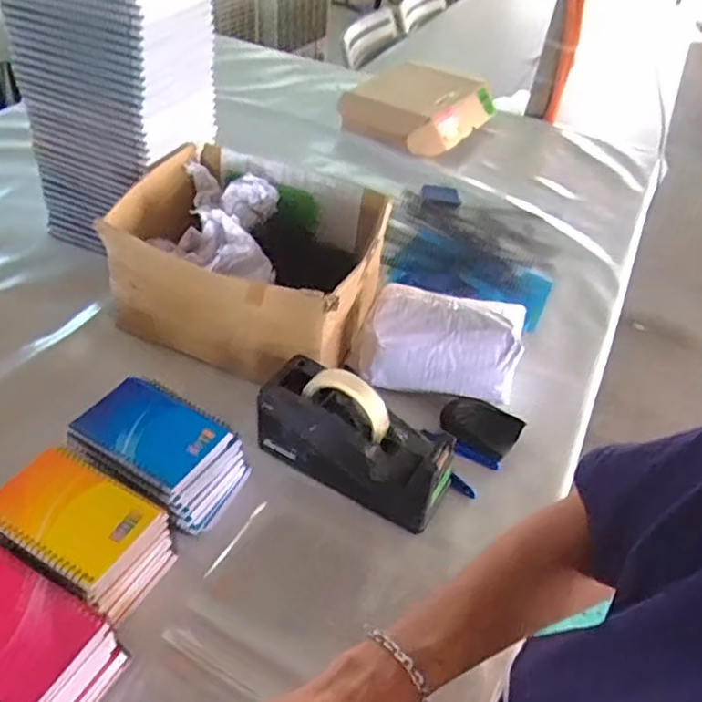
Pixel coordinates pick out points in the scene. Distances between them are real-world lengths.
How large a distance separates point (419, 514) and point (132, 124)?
0.553m

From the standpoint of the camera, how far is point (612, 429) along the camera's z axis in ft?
5.643

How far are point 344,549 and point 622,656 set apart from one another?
388 mm

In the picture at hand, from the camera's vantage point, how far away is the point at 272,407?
2.068ft

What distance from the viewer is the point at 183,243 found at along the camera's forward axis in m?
0.753

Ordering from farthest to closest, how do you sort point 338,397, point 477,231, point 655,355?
point 655,355, point 477,231, point 338,397

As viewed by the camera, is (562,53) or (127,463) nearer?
(127,463)

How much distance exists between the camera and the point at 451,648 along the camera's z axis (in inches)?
14.71

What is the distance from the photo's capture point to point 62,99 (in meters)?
0.759

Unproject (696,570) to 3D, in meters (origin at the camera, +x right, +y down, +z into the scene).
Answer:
(0.135, 0.085, 0.246)

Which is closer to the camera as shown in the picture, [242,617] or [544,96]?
[242,617]

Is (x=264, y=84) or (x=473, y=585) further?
(x=264, y=84)

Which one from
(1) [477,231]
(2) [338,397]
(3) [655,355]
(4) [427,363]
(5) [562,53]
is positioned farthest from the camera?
(3) [655,355]

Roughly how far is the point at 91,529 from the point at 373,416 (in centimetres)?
26.4

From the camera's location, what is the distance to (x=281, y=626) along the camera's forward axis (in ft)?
1.816

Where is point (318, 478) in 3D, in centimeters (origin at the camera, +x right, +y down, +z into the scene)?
(-3.4, 13.2, 65.6)

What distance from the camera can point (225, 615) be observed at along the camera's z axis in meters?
0.556

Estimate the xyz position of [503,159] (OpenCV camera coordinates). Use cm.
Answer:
(28.4, -35.7, 117.5)

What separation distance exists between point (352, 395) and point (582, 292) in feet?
1.595

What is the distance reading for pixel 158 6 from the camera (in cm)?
75.5

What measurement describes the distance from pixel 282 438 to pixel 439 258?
418mm

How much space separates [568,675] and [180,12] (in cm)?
78.8

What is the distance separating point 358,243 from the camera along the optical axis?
82.1cm
